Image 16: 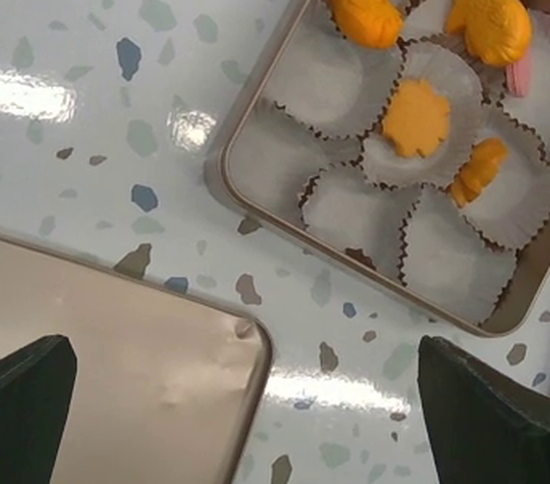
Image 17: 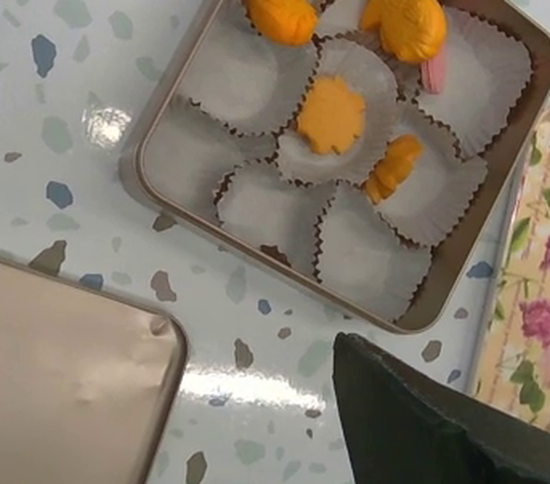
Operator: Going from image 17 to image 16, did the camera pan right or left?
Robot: left
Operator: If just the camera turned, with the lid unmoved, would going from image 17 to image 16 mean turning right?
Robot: no
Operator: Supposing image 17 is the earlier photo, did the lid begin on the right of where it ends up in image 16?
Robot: no
